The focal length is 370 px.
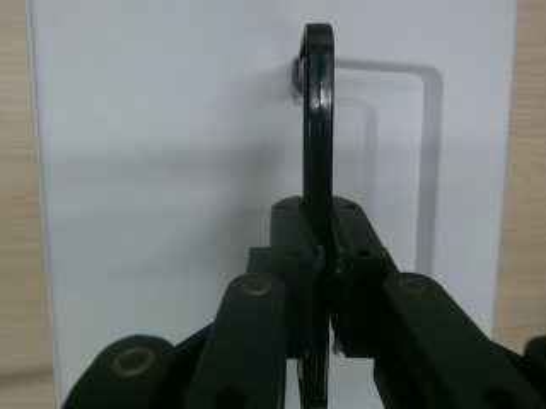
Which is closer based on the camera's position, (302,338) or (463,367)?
(463,367)

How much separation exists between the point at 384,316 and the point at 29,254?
0.279 m

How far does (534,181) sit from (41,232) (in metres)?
0.403

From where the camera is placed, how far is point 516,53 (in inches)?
11.73

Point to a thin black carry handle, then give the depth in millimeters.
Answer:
(318, 109), 89 millimeters

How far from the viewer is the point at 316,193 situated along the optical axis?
0.304ft

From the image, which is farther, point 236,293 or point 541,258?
point 541,258

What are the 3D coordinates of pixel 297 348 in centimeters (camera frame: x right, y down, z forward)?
(0.5, 3.1, 8.0)

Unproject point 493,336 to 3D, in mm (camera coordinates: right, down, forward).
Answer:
(207, 124, 341)

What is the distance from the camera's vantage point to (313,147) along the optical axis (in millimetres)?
91

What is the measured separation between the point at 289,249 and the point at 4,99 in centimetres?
26.2

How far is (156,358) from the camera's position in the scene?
5.7 centimetres

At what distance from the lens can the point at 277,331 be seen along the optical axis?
0.061 metres

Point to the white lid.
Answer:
(173,171)

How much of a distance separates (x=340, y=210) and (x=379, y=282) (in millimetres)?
27

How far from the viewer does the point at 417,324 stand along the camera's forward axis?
62 mm

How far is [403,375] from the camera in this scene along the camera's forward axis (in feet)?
0.214

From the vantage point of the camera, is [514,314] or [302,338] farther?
[514,314]

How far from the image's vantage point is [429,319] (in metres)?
0.063
